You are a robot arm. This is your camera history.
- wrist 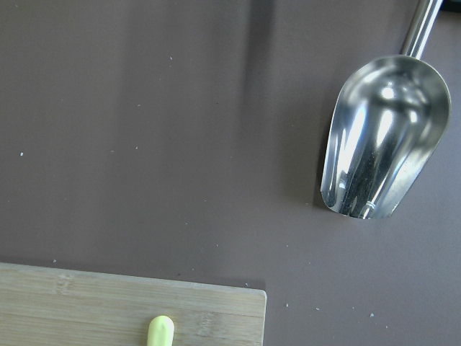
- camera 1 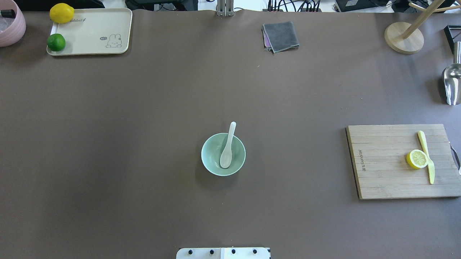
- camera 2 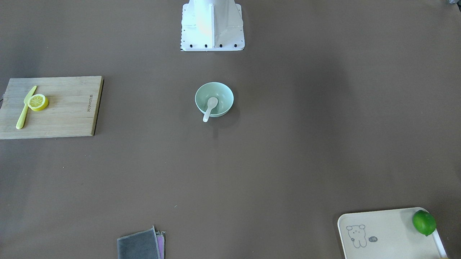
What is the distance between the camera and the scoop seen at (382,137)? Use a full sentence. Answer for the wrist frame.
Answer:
The picture puts the scoop seen at (382,137) at a depth of 30.5 centimetres.
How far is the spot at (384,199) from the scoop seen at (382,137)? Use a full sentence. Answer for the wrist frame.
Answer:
The spot at (384,199) and the scoop seen at (382,137) sit about 5.7 centimetres from each other.
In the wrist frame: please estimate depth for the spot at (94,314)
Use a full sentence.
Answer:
The spot at (94,314) is at a depth of 30.3 centimetres.
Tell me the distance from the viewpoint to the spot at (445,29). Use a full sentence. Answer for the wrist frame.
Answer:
Relative to the camera, the spot at (445,29) sits at a depth of 33.3 centimetres.
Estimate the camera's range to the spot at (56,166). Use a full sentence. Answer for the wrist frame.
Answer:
Measured from the camera, the spot at (56,166) is 32.9 centimetres away.
